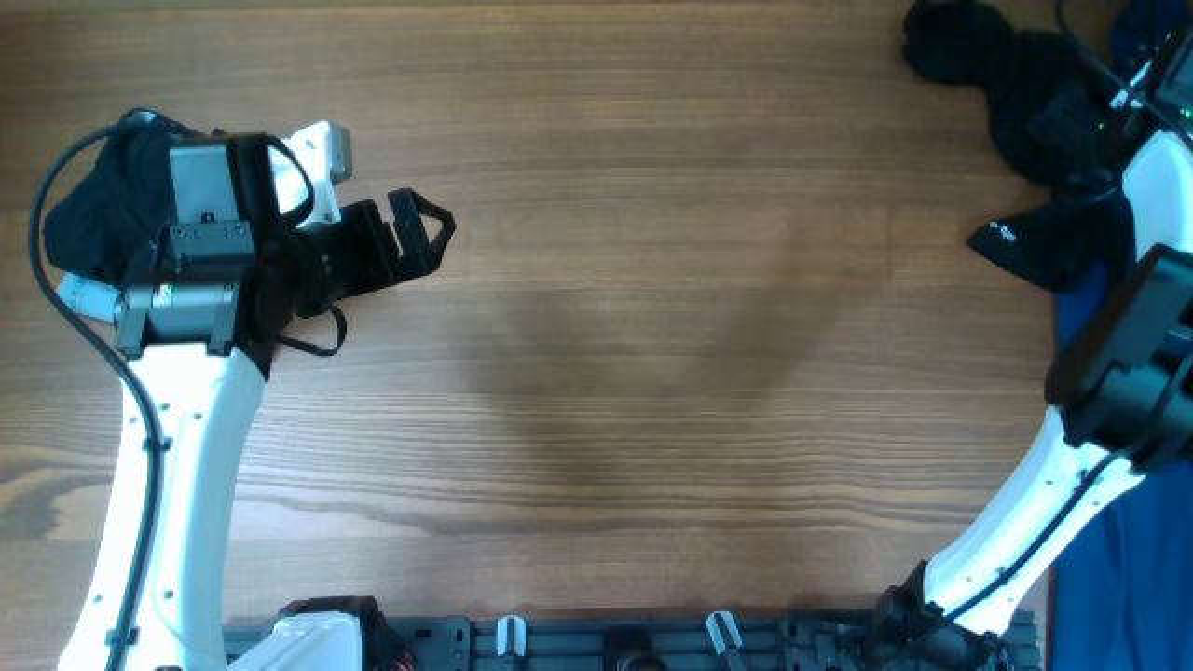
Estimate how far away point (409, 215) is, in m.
0.641
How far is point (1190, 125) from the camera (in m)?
0.660
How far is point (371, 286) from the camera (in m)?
0.642
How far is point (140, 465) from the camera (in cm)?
43.7
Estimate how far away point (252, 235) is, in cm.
53.0
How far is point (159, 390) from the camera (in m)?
0.457
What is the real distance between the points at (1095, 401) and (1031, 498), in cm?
9.2
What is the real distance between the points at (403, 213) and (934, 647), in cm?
54.6
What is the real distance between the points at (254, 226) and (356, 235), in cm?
10.6
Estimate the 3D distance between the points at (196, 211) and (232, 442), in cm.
15.2
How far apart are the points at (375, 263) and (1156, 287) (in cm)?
52.2
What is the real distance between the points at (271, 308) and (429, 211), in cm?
18.8
